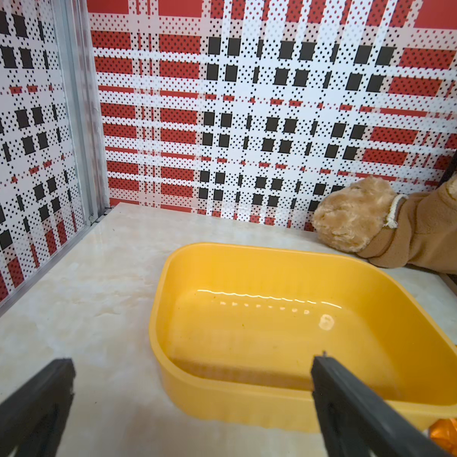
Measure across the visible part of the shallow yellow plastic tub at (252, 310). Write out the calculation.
Real span ≈ 17.2 cm
Edge pixels: (307, 431), (324, 254)
Span in the image = √((324 - 307)² + (431 - 254)²) = 178 px
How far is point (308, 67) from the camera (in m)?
0.396
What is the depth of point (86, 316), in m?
0.293
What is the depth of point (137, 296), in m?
0.323
